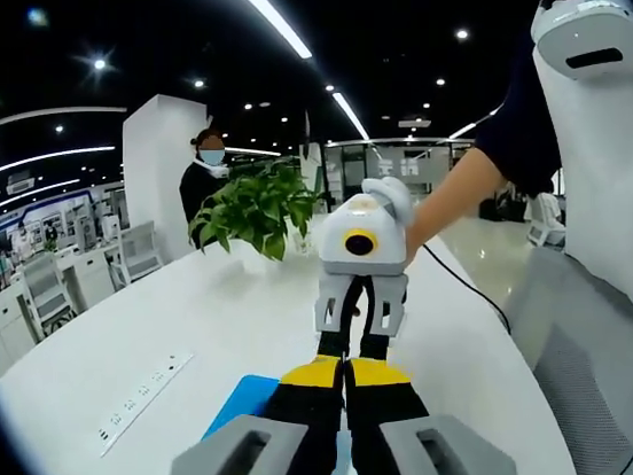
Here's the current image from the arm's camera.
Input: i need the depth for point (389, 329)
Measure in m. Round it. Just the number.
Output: 0.18
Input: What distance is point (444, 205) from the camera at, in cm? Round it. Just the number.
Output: 28
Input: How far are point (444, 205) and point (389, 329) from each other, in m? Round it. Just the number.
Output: 0.19
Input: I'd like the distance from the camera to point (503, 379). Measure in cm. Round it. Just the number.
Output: 22
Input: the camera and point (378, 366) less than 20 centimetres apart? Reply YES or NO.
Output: YES
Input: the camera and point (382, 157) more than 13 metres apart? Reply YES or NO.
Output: NO
